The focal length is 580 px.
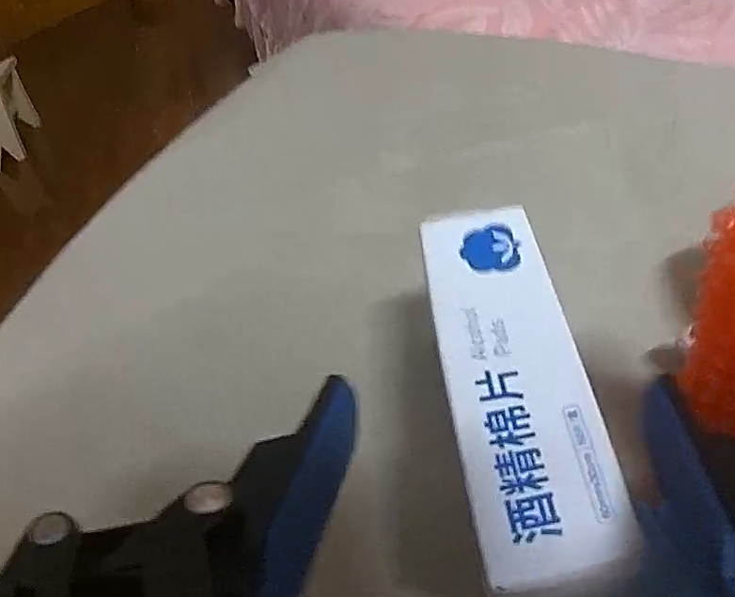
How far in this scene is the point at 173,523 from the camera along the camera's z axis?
7.5 centimetres

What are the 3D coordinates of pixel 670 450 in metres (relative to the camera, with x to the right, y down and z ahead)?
(0.054, 0.029, 0.093)

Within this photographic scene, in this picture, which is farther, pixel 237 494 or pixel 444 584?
pixel 444 584

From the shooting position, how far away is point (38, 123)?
176.4cm

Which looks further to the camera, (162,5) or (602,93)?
(162,5)

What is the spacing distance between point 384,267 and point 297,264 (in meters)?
0.038

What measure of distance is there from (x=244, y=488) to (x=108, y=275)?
0.700 feet

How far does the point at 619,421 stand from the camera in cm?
16.6

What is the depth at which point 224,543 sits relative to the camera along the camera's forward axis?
74mm

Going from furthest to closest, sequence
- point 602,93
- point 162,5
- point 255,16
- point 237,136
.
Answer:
point 162,5
point 255,16
point 237,136
point 602,93

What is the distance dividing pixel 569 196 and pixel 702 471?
0.182 metres

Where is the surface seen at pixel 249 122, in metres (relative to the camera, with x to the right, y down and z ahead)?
(-0.075, -0.104, 0.339)

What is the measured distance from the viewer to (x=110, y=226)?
11.50 inches

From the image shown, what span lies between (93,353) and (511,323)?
18.4cm

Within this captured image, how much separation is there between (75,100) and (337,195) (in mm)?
2043

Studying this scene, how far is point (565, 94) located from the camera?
303 mm

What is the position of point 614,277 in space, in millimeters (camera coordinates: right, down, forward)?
(93, -7, 205)

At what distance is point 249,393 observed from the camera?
8.01 inches

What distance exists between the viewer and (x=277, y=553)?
0.245 feet

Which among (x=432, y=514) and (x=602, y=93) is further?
(x=602, y=93)

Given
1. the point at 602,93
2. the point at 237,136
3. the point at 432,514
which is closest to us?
the point at 432,514

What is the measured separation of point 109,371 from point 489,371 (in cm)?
16.7

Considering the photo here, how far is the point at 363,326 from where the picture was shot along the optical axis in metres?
0.214
